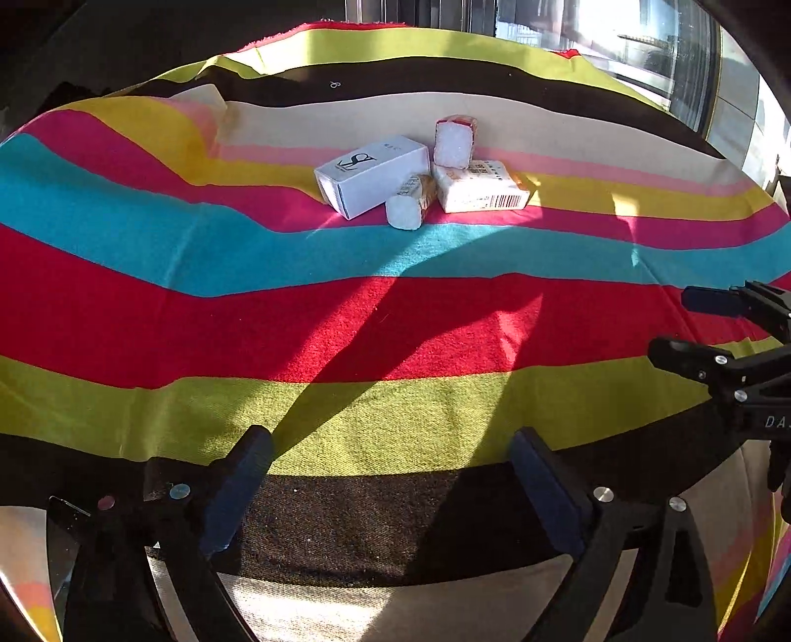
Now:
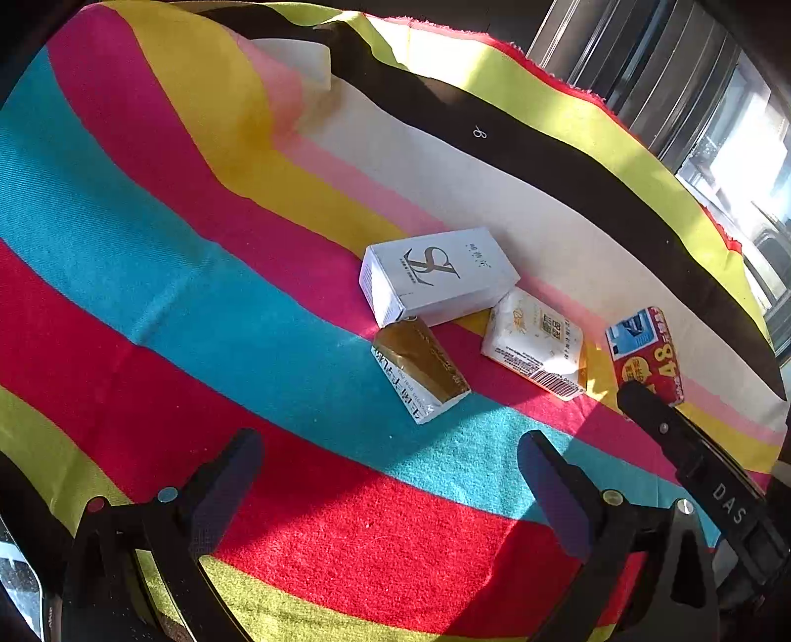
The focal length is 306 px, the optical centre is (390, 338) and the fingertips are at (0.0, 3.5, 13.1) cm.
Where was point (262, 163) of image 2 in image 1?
[208, 165]
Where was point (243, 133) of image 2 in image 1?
[190, 151]
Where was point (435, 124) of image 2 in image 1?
[304, 96]
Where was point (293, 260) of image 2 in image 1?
[256, 201]
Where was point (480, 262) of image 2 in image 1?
[392, 149]
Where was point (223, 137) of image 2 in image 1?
[179, 157]
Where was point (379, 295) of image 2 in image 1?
[330, 191]
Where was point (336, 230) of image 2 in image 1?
[275, 180]
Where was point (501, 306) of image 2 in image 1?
[436, 176]
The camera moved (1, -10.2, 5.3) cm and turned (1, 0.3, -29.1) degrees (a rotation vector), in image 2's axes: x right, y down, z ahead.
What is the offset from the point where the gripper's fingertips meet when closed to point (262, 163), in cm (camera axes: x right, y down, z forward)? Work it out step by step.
Match in image 1: (208, 165)
Lens distortion: too large to triangulate
Depth ≈ 15.7 cm
Right of the camera ≈ -8.0 cm
Down from the camera ≈ -11.0 cm
Offset = (right, down, depth) − fingertips = (-8.0, -11.0, 15.7) − (0.0, 3.5, 13.1) = (-8.0, -14.5, 2.6) cm
Between the fingers? no
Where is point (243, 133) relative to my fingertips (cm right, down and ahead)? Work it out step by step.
Match in image 1: (190, 151)
Lens distortion: large, but it has little effect on this depth
Without the rotation = (190, 151) rotated by (-1, -0.3, 29.1) degrees = (304, 85)
Shift in x = 304 − 243 = 61 px
Pixels from centre = 304 − 390 = -86 px
Depth = (focal length × move right − pixels from centre × move ahead) ÷ shift = (306 × 1 − (-86) × 5.3) ÷ 61 = (306 − (-455.8)) ÷ 61 = 761.8 ÷ 61 = 12.5 cm
Right of the camera ≈ -8.1 cm
Down from the camera ≈ -11.2 cm
Offset = (right, down, depth) − fingertips = (-8.1, -11.2, 12.5) − (0.0, 3.5, 13.1) = (-8.1, -14.7, -0.6) cm
Between the fingers? no
